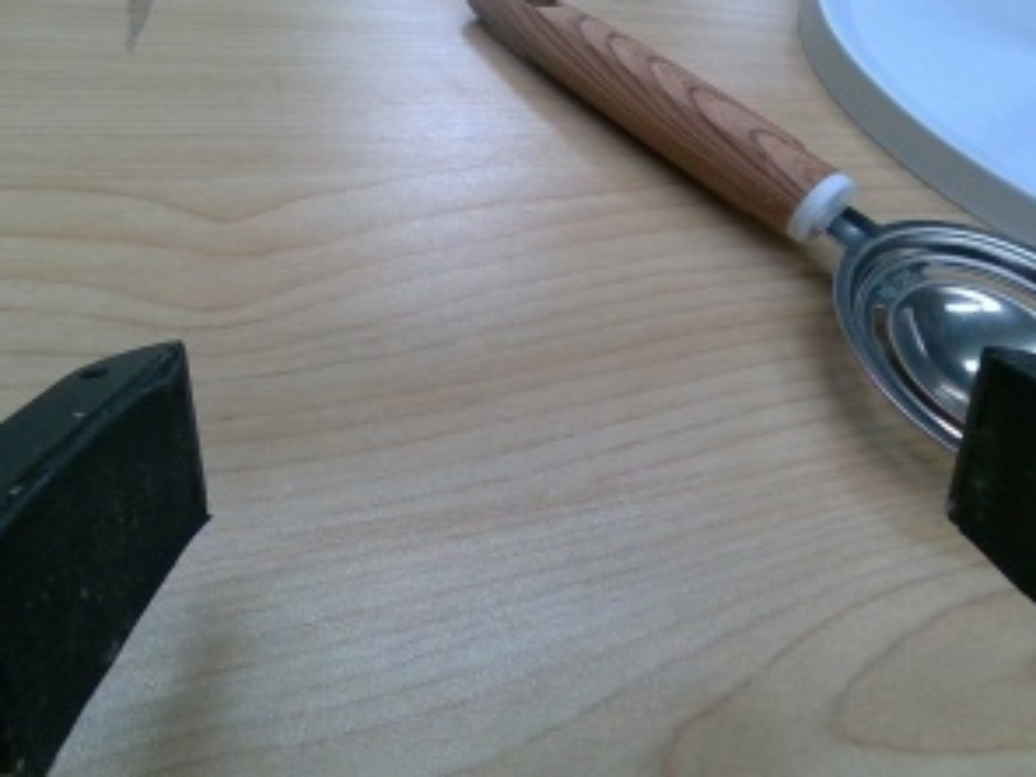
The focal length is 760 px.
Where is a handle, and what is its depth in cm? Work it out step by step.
Pixel: (715, 138)
Opposite edges: (635, 132), (677, 68)
Size in the image = √((677 - 635)² + (132 - 68)²) = 77 px
True size ≈ 1.9 cm
Distance from the camera = focal length × true size / size in the image = 760 × 1.9 / 77 = 18.8 cm
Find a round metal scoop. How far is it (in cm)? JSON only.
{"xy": [946, 292], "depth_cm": 16.2}
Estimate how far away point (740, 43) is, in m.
0.242
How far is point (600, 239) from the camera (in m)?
0.172
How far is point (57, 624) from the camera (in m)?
0.063
